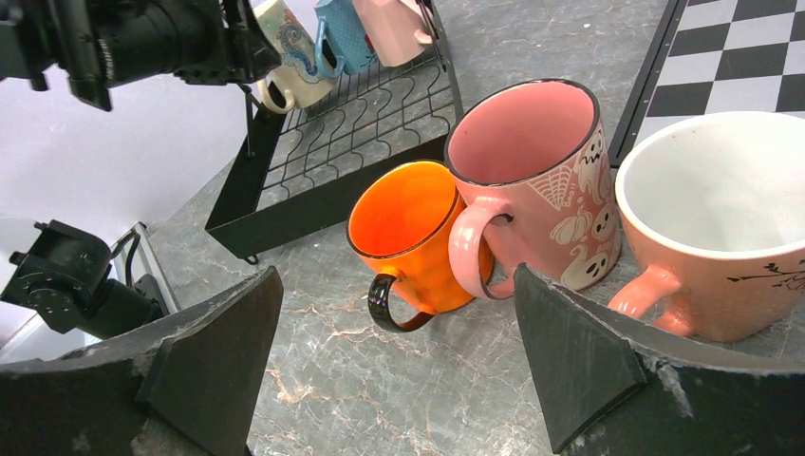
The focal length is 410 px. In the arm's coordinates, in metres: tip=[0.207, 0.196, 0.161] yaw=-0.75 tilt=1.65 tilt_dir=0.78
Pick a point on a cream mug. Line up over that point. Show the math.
Cream mug: at (711, 178)
Spot straight below the gripper: (511, 415)
Offset right in the image ~ 0.140 m
Offset up in the image ~ 0.073 m
Image right, in the arm's axes = (cos(yaw), sin(yaw)) = (cos(-0.75), sin(-0.75)) = (0.732, -0.682)
Image up, in the arm's axes = (-sin(yaw), cos(yaw)) = (0.682, 0.732)
Move = offset right * image right + offset up * image up = 0.140 * (0.732, -0.682) + 0.073 * (0.682, 0.732) = (0.152, -0.042) m
Target = tip + move = (0.207, 0.196) + (0.152, -0.042) = (0.359, 0.154) m
Distance to move = sqrt(0.152**2 + (-0.042)**2) = 0.158 m
Lined up to begin with (within 0.02 m)? 0.158 >= 0.02, so no
